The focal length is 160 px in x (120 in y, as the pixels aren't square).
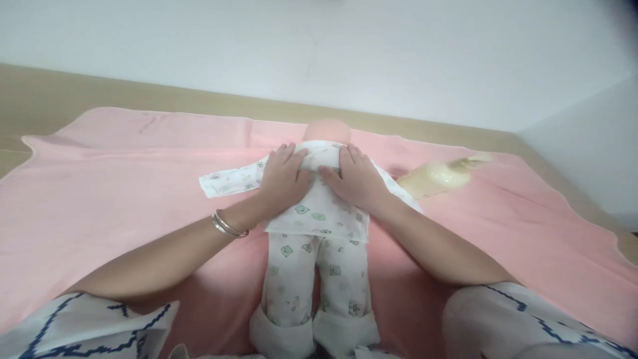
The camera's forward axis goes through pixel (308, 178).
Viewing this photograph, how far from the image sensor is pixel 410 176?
1.016 ft

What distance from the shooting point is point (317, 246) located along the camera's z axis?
0.851ft

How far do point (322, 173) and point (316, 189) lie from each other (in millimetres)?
35

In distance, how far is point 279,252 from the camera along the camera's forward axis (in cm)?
23.5

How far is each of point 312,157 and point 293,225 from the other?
0.151m

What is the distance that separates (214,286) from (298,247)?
145mm

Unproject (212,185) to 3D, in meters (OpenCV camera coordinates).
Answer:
(-0.185, 0.017, 0.306)

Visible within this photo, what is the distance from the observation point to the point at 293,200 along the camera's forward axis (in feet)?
0.796

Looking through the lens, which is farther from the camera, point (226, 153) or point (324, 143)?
point (226, 153)

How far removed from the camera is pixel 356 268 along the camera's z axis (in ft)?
0.757

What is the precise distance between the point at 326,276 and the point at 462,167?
0.970 ft

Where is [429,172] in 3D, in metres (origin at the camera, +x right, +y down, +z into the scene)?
(0.210, -0.015, 0.276)

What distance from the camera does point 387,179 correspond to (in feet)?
1.034

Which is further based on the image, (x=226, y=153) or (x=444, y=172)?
(x=226, y=153)

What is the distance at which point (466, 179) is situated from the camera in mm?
256

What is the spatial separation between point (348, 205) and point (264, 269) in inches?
7.42

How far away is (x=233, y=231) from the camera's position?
0.219m

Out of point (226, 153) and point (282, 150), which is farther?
point (226, 153)

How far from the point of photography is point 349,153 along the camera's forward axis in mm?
289

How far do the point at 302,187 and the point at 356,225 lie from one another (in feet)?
0.394

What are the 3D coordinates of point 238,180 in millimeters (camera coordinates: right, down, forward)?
(-134, 3, 305)
